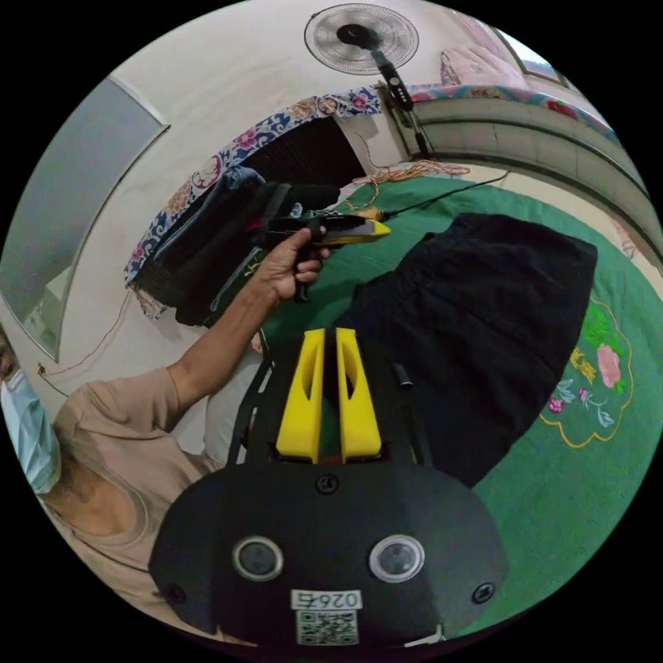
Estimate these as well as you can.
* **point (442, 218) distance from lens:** 38 centimeters
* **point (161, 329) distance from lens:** 104 centimeters
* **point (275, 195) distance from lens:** 38 centimeters
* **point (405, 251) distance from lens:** 39 centimeters
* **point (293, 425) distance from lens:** 7 centimeters
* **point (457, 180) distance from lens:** 41 centimeters
